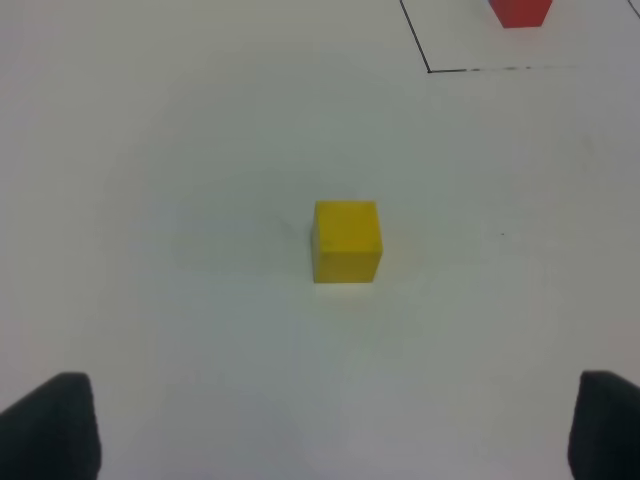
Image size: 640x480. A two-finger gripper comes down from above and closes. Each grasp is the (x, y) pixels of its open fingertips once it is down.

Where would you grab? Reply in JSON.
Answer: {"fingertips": [[298, 252], [389, 253]]}

